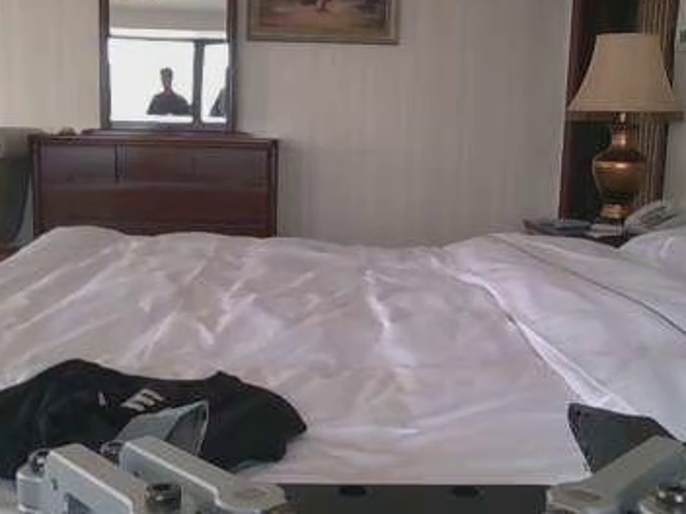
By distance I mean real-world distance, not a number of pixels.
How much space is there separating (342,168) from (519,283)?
2772mm

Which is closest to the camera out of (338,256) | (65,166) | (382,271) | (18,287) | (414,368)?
(414,368)

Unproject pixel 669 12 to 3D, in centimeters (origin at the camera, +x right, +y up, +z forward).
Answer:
(129.6, 97.2, 297.4)

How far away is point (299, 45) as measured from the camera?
4009 millimetres

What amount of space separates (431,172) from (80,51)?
76.81 inches

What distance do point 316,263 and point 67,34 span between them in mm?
2733

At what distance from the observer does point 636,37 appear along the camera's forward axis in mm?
2761

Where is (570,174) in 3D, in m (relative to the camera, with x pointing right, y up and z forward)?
(1.227, 0.448, 4.093)

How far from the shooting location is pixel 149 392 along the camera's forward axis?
0.82 m

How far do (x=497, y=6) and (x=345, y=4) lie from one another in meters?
0.82

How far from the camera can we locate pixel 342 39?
4.01 m

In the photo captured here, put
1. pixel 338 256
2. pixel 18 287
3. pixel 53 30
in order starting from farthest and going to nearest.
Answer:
pixel 53 30 > pixel 338 256 > pixel 18 287

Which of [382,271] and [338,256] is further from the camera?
[338,256]

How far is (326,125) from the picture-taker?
4087mm

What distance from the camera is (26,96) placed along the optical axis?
394.5 cm

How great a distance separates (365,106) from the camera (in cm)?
408.6

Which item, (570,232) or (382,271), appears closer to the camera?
(382,271)

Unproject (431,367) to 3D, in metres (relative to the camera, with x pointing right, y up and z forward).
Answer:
(0.125, -0.155, 1.074)

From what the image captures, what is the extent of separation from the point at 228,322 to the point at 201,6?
3.06 metres

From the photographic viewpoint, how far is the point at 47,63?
392.5cm

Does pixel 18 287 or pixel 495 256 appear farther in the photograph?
pixel 495 256

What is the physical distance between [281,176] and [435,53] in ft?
3.47

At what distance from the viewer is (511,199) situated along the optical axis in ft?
13.86
